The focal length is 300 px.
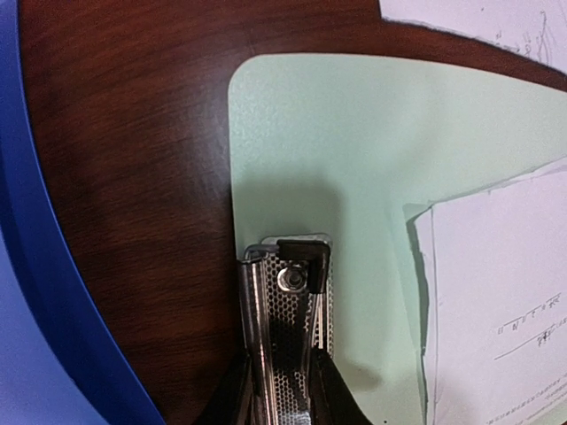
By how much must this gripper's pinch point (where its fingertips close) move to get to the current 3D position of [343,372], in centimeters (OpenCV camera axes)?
(2.3, 0.9, 0.8)

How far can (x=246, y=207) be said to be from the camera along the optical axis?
9.5 cm

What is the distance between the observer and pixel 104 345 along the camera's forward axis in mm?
95

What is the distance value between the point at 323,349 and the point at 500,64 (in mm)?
135

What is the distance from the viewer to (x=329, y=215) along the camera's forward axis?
9.6 centimetres

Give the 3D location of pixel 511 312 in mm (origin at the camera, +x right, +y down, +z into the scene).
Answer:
(104, 48, 102)

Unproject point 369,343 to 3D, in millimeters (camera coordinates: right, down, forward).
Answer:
(32, 50, 100)

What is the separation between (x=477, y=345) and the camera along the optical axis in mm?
102

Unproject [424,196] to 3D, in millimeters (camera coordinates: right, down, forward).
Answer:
(50, -4, 97)

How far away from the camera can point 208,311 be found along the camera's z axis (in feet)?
0.321

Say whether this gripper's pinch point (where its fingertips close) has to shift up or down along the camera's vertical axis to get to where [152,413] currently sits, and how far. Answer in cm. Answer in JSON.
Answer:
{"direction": "down", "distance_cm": 3.3}

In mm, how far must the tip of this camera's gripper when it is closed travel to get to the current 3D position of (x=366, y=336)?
32

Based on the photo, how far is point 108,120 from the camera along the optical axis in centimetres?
9.1

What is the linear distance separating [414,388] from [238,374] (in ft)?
0.255

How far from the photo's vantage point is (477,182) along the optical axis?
0.320 feet

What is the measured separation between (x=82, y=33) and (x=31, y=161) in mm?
54

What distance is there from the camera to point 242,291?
8.9 cm

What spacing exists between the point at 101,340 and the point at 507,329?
0.173 m

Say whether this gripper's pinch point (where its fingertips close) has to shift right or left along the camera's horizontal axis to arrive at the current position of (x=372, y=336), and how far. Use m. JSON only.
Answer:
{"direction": "right", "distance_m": 0.033}

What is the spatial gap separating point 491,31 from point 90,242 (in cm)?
18.4

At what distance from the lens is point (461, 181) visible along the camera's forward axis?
9.7 cm

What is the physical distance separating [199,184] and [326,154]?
0.137 ft
